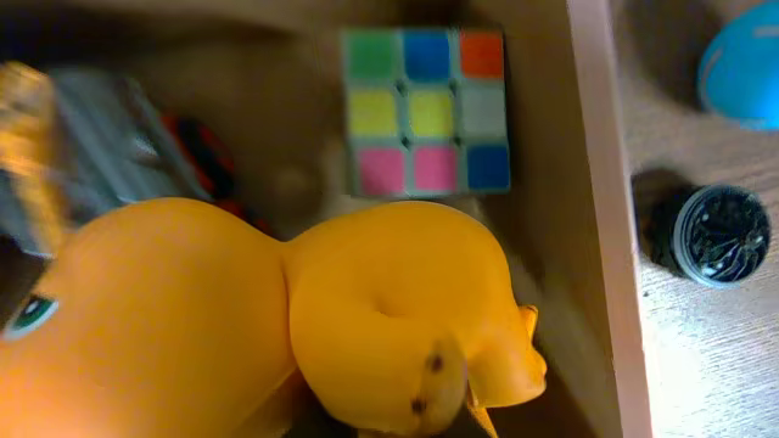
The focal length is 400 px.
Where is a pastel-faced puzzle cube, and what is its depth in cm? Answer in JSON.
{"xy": [422, 74], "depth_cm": 13.2}
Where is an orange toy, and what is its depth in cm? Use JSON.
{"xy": [147, 344], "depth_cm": 7.1}
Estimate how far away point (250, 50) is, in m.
0.179
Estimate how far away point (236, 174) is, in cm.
18.1
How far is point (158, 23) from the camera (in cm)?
15.9
